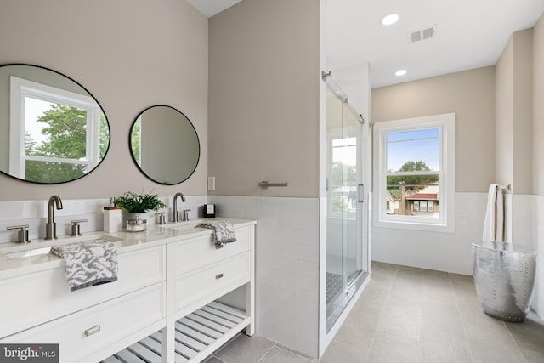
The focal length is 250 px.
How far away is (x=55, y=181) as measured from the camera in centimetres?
135

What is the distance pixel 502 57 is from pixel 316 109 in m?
2.86

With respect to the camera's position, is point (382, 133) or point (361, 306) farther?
point (382, 133)

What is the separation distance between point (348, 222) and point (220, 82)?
1900 millimetres

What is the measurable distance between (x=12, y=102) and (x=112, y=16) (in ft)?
2.72

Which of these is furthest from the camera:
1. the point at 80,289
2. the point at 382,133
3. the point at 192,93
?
the point at 382,133

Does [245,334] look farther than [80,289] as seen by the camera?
Yes

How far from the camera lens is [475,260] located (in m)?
2.36

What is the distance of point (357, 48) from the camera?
287 cm

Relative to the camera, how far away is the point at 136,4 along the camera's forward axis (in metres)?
1.75

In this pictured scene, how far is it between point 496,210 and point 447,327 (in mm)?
1539

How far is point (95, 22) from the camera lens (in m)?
1.53

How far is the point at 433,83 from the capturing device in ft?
11.6

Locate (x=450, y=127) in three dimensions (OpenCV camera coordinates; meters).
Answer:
(2.47, -0.74, 3.40)

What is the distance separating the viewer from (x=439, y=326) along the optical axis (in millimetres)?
2092

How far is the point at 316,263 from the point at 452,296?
2028 millimetres

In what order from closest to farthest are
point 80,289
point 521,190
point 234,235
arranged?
point 80,289, point 234,235, point 521,190

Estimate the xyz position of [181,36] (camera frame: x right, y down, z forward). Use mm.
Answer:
(-755, -1212, 2057)

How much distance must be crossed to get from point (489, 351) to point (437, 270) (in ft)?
6.07

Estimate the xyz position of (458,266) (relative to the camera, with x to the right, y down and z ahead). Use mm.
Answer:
(2536, 1155, 3352)

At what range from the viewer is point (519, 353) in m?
1.76

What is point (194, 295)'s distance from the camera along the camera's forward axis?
4.83 ft
